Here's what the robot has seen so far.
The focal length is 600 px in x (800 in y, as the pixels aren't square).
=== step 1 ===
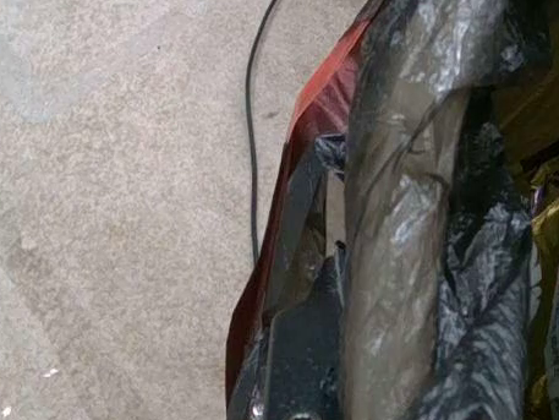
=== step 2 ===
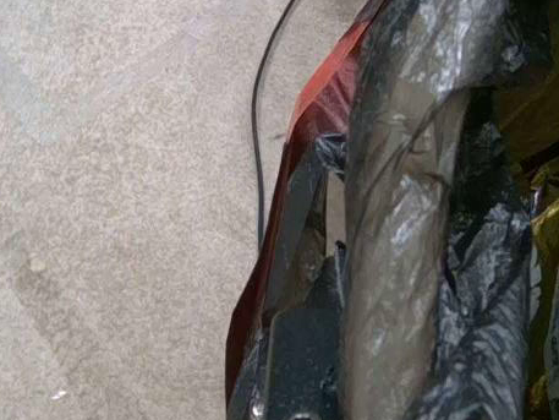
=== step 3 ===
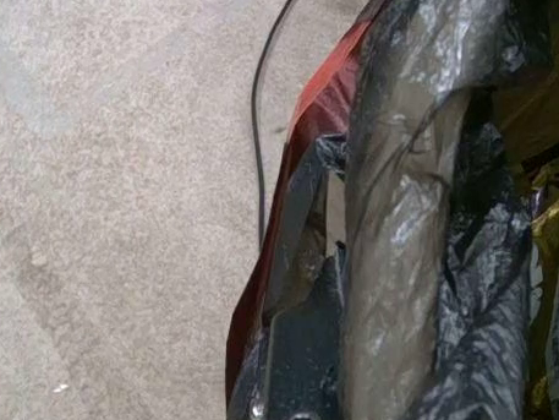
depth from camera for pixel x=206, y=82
Roughly 28.4 in
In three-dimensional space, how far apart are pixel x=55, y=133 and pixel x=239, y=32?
Roughly 9.5 in
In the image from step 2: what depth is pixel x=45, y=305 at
Roughly 21.7 in
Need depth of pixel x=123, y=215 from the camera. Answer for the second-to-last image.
Roughly 24.0 in
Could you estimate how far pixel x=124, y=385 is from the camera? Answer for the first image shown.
Roughly 18.7 in
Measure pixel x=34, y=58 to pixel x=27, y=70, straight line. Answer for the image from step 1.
Roughly 0.9 in
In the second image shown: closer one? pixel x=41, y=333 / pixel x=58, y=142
Pixel x=41, y=333
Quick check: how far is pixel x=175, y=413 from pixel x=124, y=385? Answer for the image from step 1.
Roughly 2.0 in
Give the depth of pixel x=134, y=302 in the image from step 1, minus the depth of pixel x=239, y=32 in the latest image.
-9.9 in
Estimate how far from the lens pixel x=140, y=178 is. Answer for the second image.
Roughly 25.2 in
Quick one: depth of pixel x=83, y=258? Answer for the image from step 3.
Roughly 22.7 in
